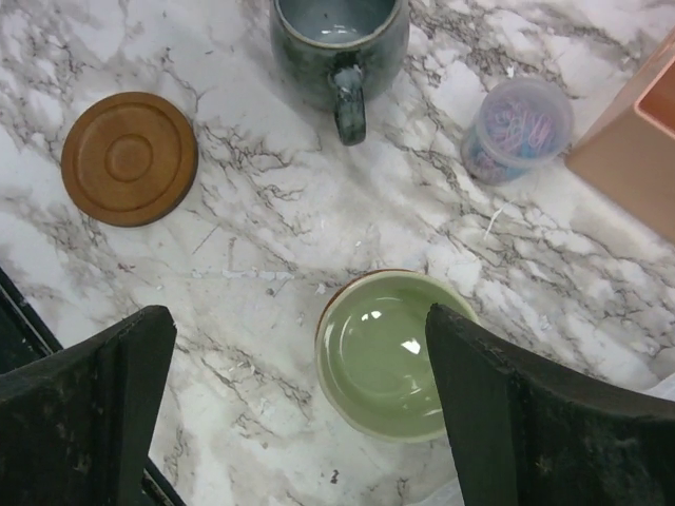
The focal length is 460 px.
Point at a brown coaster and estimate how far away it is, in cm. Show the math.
Location: (129, 148)
Opposite edges: (62, 159), (196, 159)
Apparent size = 196 - 62 = 134 px
Real size ≈ 10.9 cm
Distance = focal length * real size / apparent size = 460 * 10.9 / 134 = 37.4 cm
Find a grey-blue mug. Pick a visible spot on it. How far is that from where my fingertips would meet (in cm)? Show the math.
Where the fingertips would meet: pixel (297, 314), depth ≈ 14.9 cm
Grey-blue mug: pixel (338, 37), depth ≈ 29.6 cm
Forward = object depth - fingertip depth = 29.6 - 14.9 = 14.7 cm
Right of the fingertips ≈ 2.1 cm
Down from the fingertips ≈ -16.1 cm
Straight-line distance = sqrt(forward^2 + right^2 + down^2) = sqrt(14.7^2 + 2.1^2 + (-16.1)^2) = 21.9 cm
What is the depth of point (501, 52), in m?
0.355
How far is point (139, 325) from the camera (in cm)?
12.2
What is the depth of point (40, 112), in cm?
38.3
